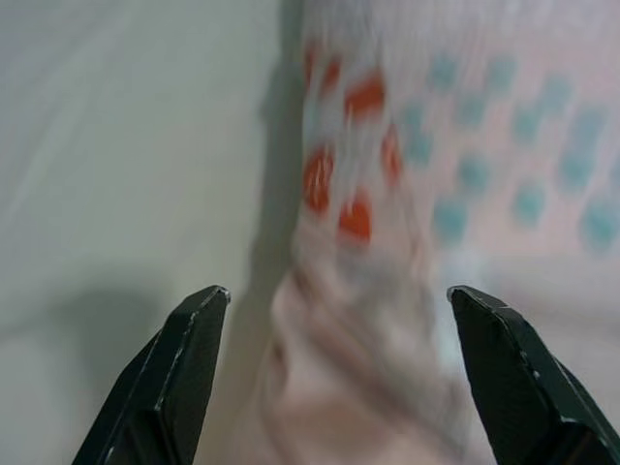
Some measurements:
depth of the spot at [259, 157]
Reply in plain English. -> The camera is separated from the spot at [259, 157] by 0.252 m.
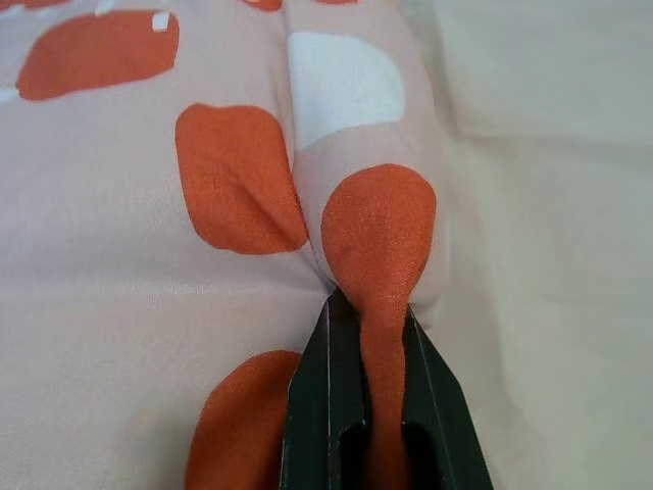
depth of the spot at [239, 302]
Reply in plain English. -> The camera is separated from the spot at [239, 302] by 0.099 m.
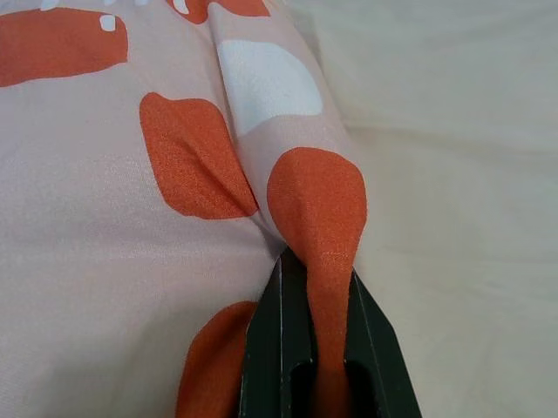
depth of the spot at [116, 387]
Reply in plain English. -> The camera is separated from the spot at [116, 387] by 0.076 m.
